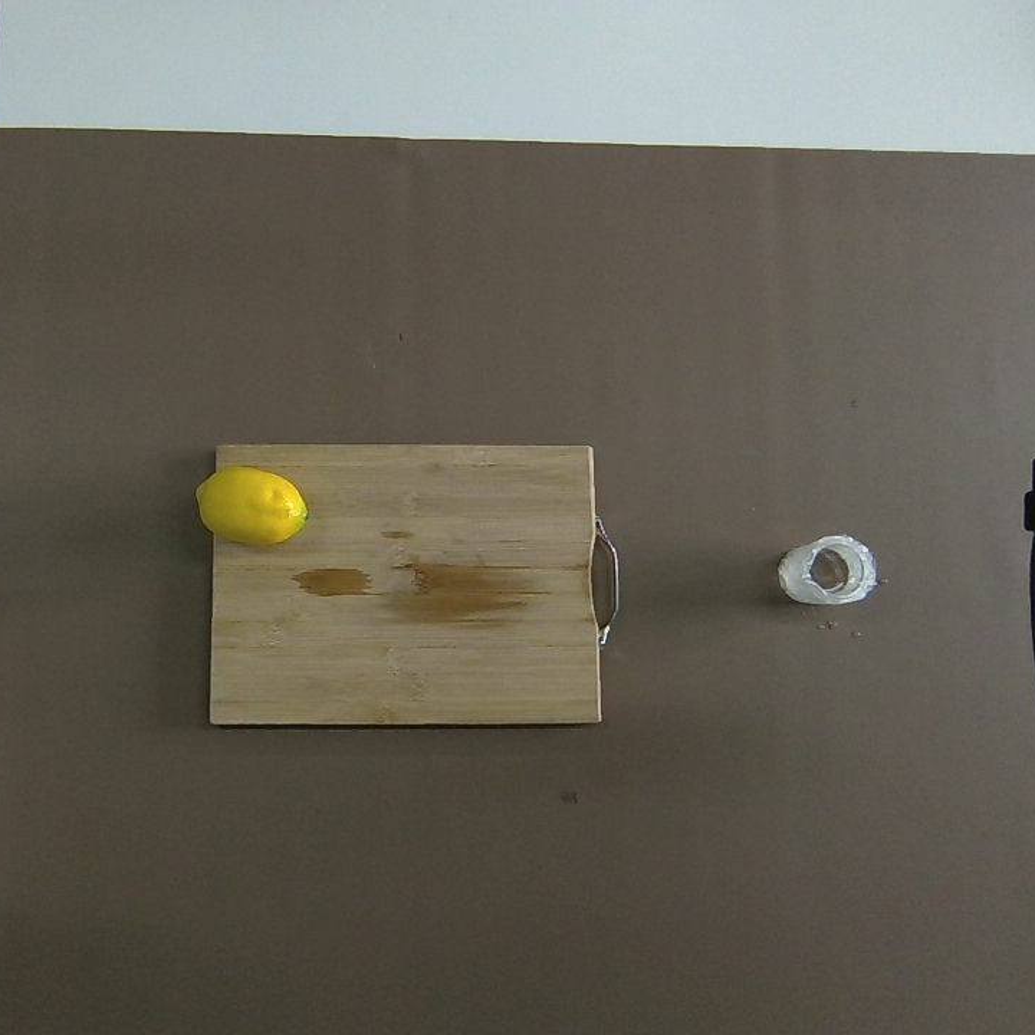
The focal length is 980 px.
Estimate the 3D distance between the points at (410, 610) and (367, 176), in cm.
41.0
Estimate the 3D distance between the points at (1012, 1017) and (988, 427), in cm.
50.5
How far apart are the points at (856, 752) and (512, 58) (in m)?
0.715
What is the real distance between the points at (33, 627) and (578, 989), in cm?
55.8
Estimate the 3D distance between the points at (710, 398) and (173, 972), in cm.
68.4
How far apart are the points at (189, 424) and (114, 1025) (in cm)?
51.3
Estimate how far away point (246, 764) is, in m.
0.850
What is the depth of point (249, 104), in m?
0.937
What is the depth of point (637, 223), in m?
0.926
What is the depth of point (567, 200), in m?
0.927
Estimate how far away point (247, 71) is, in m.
0.940
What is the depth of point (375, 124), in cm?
93.2
